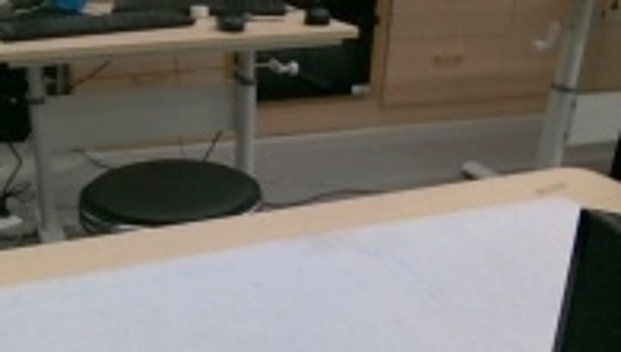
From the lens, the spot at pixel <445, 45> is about 2.907 m away.
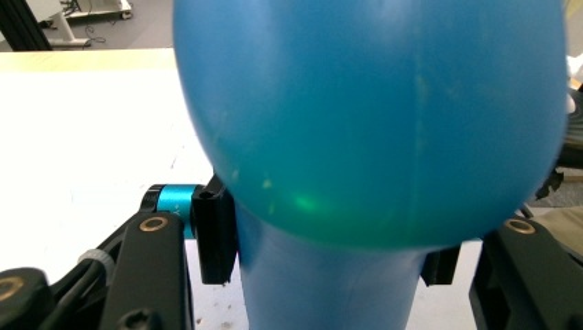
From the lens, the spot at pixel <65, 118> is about 0.291 m away.
